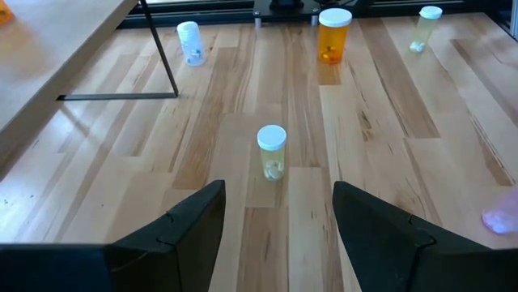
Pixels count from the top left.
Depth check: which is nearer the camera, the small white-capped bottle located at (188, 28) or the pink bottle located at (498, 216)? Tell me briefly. I'd say the pink bottle.
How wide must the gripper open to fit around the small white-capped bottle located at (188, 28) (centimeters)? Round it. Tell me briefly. Maybe 3cm.
